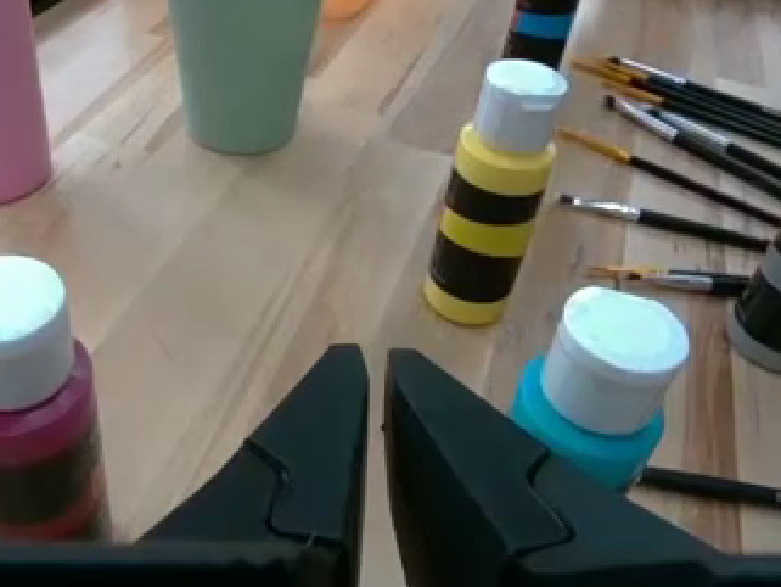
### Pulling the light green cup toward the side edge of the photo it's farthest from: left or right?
Right

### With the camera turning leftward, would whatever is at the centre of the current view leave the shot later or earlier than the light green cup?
Earlier

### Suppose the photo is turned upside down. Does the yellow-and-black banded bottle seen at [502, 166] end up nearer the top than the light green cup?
Yes

